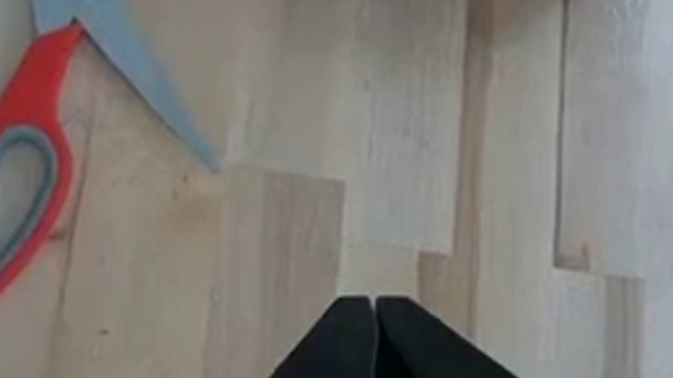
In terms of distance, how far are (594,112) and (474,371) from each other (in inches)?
10.77

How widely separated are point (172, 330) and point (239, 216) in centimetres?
4.3

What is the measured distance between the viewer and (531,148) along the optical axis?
325mm

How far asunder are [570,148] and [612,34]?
5.4 centimetres

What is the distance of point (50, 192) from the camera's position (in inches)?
9.82

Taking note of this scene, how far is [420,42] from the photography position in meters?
0.312

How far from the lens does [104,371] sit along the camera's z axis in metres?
0.253

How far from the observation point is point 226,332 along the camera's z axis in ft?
0.885

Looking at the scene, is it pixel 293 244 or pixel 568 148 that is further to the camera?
pixel 568 148

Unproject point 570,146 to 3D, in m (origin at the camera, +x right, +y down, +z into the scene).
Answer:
(0.091, -0.017, 0.332)

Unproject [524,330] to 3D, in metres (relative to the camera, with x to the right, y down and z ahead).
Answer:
(0.069, 0.052, 0.312)

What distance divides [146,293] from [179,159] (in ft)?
0.146

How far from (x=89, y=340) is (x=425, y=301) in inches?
4.57

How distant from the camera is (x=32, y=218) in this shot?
0.812 ft

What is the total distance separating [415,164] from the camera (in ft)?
1.000

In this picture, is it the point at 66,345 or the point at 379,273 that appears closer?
the point at 66,345

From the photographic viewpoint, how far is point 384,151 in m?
0.300

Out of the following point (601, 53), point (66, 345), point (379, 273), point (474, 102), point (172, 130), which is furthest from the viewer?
point (601, 53)

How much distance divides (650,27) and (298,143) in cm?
16.8

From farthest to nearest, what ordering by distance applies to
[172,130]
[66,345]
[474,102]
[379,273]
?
[474,102]
[379,273]
[172,130]
[66,345]

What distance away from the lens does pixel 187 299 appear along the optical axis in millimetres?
266

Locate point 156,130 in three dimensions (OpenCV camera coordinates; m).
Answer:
(-0.058, -0.019, 0.270)

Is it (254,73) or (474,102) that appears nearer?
(254,73)
